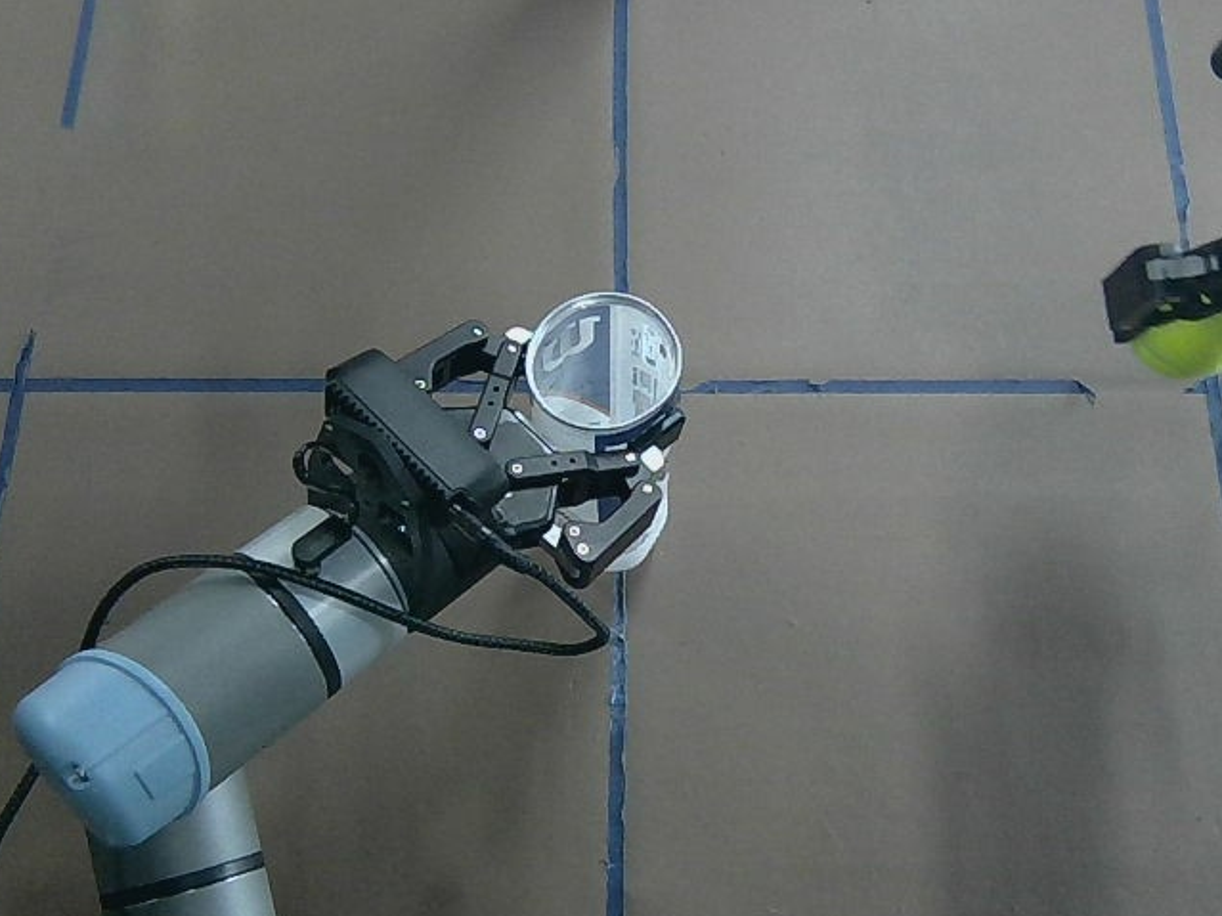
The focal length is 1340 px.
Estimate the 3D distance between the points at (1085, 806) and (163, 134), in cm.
77.9
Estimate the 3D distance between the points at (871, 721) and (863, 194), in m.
0.382
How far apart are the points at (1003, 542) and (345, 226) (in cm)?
50.0
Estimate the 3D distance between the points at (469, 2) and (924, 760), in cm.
65.4
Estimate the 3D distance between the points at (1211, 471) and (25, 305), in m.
0.805
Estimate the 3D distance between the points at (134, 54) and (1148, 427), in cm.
76.9
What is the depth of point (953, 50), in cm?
99.5
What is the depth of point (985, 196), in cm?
95.0
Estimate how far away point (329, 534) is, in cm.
56.7
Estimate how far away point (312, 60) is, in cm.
98.6
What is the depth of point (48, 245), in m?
0.931
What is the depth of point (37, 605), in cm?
84.0
